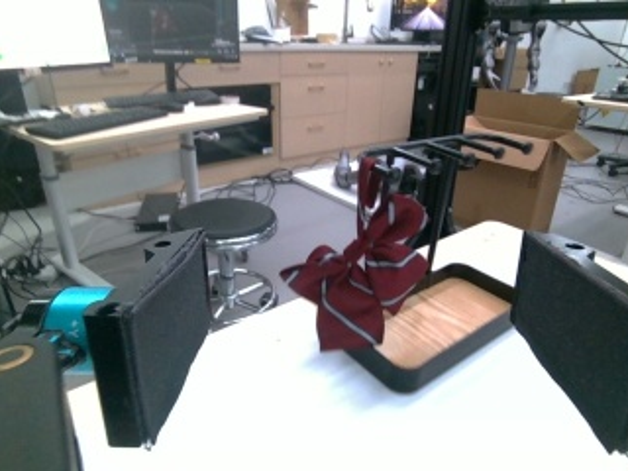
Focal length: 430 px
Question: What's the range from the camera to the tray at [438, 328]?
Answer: 0.43 metres

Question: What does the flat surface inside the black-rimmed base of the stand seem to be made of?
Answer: Wood

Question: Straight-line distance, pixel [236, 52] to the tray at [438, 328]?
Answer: 1.67 metres

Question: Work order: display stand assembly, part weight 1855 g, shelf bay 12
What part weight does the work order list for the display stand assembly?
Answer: The work order lists a part weight of 1855 g.

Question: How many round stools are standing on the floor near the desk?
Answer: One

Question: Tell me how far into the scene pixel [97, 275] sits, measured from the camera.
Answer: 1.64 metres

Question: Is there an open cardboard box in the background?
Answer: Yes, there is.

